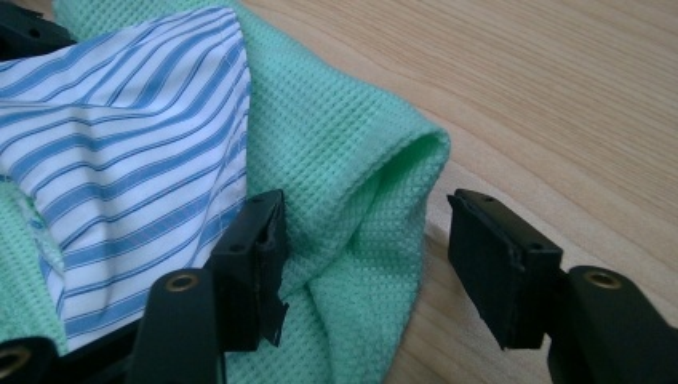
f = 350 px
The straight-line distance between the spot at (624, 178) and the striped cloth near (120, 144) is 162 mm.
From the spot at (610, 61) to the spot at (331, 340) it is 153 mm.
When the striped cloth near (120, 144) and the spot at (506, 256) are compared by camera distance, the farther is the striped cloth near (120, 144).
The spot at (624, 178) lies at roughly 118 mm from the camera.
